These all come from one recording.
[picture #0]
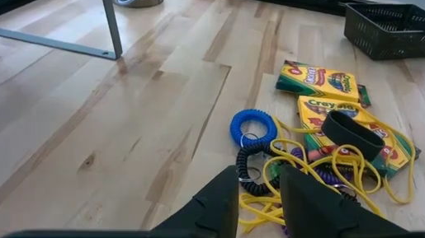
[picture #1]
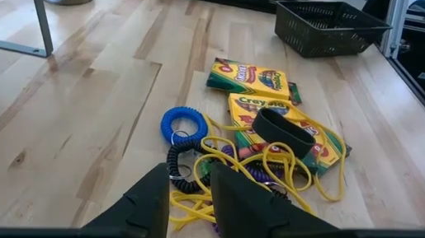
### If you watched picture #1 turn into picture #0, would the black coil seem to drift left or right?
Right

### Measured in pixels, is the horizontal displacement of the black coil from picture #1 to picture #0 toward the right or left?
Right

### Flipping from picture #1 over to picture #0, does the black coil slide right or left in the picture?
Right

